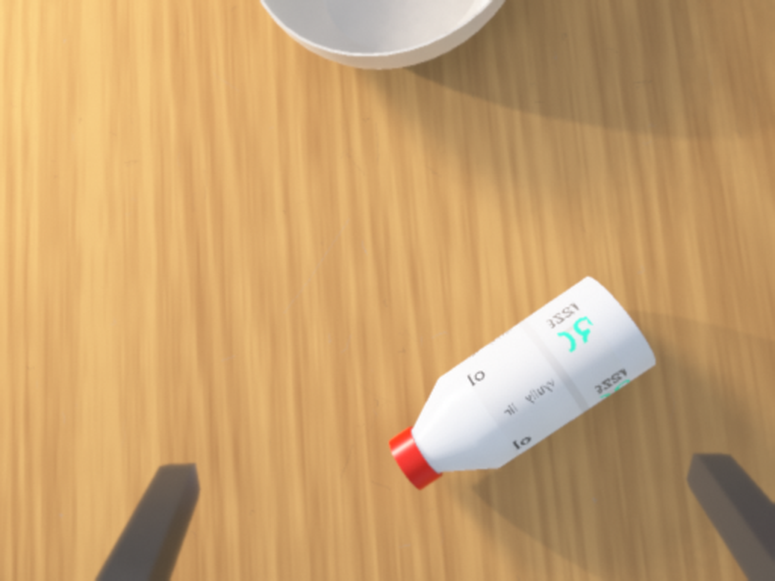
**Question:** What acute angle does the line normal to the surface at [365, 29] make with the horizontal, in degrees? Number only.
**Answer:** 90

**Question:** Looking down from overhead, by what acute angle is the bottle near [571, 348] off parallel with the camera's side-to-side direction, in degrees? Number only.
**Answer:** 34

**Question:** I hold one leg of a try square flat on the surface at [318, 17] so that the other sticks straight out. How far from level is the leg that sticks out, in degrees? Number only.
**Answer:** 50

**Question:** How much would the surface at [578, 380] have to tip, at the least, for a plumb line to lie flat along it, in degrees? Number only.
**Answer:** 64

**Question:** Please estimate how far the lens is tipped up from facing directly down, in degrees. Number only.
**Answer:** 14

